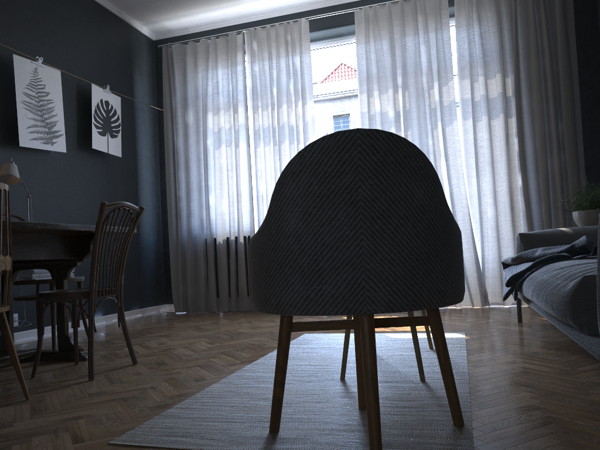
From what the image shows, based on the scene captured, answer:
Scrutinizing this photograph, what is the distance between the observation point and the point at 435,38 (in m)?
4.64

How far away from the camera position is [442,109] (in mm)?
4536

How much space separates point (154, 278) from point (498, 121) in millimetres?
3636

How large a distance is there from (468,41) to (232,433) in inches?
161

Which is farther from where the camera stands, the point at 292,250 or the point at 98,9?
the point at 98,9

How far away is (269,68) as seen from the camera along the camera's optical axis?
16.5 feet

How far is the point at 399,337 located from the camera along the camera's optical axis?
10.0 feet

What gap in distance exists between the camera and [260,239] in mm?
1450

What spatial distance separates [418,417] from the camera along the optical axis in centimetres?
157

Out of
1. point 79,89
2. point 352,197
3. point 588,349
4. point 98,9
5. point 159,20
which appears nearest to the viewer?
point 352,197

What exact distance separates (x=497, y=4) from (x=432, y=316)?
391cm

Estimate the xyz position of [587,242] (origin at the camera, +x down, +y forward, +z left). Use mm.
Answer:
(45, 2589, -1432)

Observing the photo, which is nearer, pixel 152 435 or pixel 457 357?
pixel 152 435

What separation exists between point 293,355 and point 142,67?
3.98 m

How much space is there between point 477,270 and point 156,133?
3.56 m

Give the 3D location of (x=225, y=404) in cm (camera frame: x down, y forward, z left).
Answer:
(60, 182, 26)

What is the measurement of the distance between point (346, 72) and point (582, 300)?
13.5ft

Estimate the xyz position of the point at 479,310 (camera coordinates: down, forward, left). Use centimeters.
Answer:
(62, 416, -144)

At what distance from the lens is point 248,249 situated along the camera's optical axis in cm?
512

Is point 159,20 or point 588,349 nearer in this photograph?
point 588,349

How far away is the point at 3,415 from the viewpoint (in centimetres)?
184

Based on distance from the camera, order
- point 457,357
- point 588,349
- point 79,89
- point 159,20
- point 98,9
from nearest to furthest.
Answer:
point 588,349 < point 457,357 < point 79,89 < point 98,9 < point 159,20

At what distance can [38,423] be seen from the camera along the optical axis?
5.67 feet
